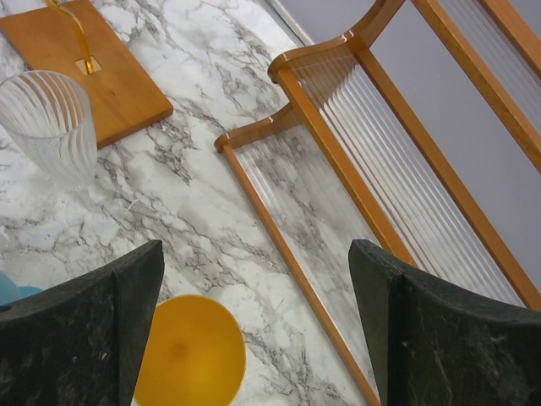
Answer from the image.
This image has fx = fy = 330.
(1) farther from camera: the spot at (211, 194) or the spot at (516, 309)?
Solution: the spot at (211, 194)
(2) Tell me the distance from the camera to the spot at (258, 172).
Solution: about 48.6cm
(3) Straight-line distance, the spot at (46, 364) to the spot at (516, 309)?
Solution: about 10.0cm
